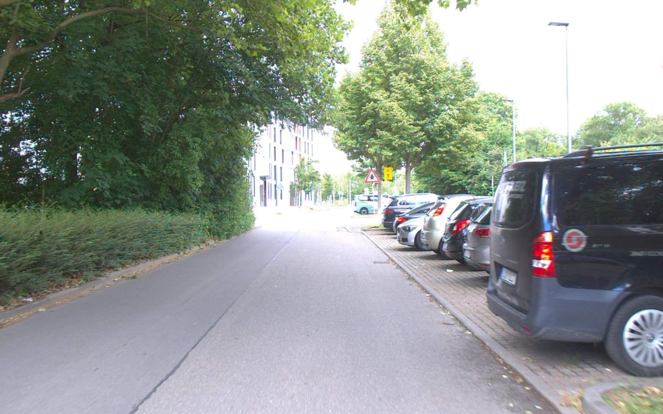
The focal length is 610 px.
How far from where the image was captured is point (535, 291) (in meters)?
5.36

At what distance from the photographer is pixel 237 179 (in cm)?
2302

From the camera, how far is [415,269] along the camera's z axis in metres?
13.2

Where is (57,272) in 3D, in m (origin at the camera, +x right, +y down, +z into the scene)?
(-4.19, 0.96, 9.28)

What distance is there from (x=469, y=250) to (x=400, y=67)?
20.6 meters

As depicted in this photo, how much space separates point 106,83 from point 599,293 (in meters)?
12.1

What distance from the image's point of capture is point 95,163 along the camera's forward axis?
16016 mm

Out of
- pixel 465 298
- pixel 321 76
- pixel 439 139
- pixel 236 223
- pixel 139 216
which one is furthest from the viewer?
pixel 439 139

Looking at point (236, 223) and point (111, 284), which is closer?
point (111, 284)

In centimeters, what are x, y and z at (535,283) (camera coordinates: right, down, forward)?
(180, 65, 537)

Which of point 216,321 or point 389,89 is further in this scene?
point 389,89

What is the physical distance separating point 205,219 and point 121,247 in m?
6.61

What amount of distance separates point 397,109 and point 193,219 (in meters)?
13.6

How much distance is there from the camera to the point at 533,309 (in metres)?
5.60

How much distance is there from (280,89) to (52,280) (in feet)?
37.7

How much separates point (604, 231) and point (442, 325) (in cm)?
284

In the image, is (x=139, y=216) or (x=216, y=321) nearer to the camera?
(x=216, y=321)

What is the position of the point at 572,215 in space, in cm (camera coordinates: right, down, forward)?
(206, 7, 518)

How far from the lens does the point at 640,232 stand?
5.12 metres

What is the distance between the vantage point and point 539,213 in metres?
5.37

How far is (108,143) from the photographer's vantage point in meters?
15.3

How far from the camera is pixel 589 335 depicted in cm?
517

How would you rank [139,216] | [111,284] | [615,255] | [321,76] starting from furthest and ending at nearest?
[321,76], [139,216], [111,284], [615,255]
